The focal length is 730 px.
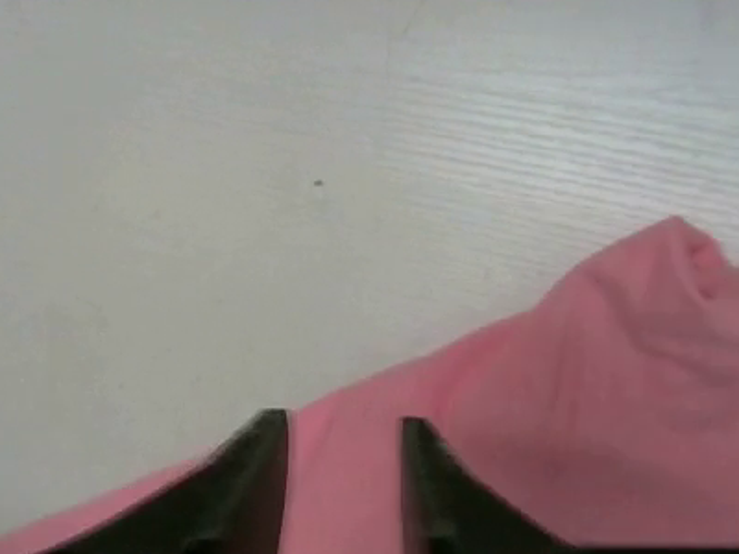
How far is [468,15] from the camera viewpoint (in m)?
0.328

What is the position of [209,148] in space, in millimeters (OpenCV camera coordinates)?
(-80, -64, 372)

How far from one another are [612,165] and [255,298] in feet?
0.581

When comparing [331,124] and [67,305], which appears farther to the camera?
[67,305]

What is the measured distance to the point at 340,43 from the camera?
34.8 cm

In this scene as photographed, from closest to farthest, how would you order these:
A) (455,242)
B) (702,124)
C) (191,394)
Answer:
(702,124)
(455,242)
(191,394)

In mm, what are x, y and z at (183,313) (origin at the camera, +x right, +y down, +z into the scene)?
(-97, 19, 377)

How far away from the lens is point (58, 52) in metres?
0.407

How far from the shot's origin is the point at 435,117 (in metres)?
0.332

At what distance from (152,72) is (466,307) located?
0.669 feet

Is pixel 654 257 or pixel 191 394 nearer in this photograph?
pixel 654 257

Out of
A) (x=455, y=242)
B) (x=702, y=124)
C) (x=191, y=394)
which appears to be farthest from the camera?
(x=191, y=394)

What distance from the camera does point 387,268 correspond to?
33.9 cm

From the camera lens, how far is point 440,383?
0.328 m

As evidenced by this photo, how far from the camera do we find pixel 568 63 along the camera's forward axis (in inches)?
12.35

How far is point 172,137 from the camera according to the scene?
380 mm

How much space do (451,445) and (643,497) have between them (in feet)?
0.280

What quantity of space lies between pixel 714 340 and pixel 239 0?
0.884 ft

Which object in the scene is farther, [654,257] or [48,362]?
[48,362]

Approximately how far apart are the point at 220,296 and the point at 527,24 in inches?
7.54

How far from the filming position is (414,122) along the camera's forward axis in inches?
13.21

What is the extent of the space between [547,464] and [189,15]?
0.279 metres

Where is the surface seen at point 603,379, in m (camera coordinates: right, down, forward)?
(0.099, 0.044, 0.304)
